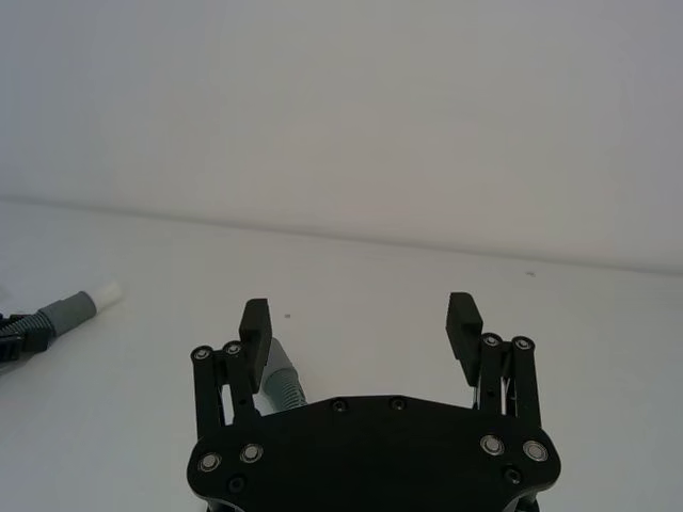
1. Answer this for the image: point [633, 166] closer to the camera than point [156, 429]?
no
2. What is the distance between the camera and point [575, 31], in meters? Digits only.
0.318
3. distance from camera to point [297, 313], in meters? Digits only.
0.374
